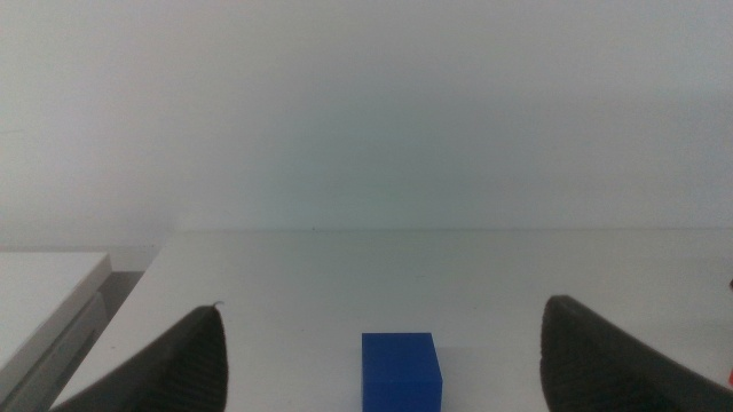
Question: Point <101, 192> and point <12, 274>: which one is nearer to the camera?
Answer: Point <12, 274>.

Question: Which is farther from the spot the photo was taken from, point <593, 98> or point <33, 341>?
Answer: Point <593, 98>.

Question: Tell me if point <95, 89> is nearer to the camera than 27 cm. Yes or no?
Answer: No.

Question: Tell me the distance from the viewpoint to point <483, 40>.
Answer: 56 cm.

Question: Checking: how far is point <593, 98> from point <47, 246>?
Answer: 69 cm.

